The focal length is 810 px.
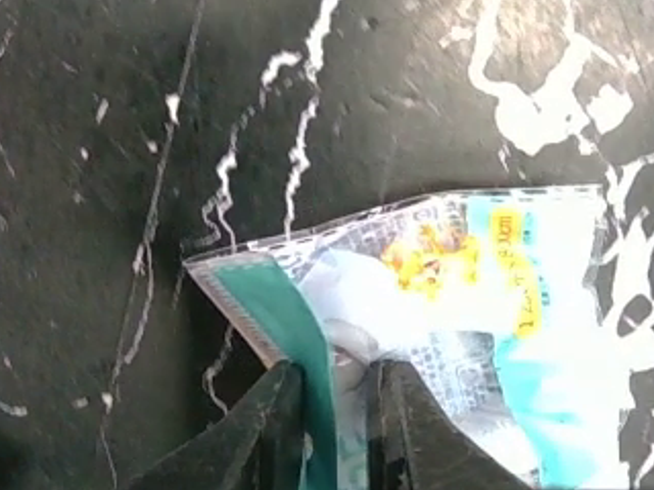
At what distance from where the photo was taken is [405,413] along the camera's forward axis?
0.356ft

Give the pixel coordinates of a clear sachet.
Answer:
(491, 301)

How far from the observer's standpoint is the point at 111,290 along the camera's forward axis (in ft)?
0.51

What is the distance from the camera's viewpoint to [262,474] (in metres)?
0.09

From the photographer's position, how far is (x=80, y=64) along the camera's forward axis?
14.4 cm

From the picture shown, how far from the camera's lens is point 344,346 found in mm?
148

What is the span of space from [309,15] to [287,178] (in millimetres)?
29

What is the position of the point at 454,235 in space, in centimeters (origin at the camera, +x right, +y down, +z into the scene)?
(2.4, -0.2, 14.8)

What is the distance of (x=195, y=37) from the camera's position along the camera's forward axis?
0.470 feet

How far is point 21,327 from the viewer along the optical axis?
0.512ft

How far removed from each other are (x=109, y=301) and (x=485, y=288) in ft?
0.23

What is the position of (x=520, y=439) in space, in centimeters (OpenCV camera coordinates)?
(3.8, 3.9, 15.5)

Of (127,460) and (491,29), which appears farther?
(127,460)

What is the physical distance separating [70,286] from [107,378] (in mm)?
20

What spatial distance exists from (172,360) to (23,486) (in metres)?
0.04

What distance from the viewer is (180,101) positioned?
5.73 inches

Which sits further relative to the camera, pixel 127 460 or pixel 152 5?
pixel 127 460
